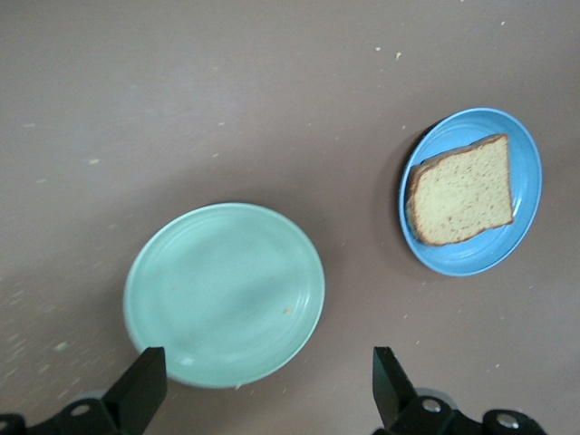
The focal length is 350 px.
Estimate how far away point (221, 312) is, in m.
0.38
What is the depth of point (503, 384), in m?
0.52
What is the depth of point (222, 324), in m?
0.38
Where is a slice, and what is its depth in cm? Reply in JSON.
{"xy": [459, 192], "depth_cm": 40.8}
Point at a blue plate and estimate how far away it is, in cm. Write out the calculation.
Position in the image: (469, 257)
Opposite edges: (436, 270), (503, 112)
Span in the image = √((503 − 436)² + (270 − 112)²) = 172 px
Real span ≈ 20.1 cm
Distance from the camera = focal length × real span ÷ span in the image = 350 × 20.1 ÷ 172 = 40.9 cm
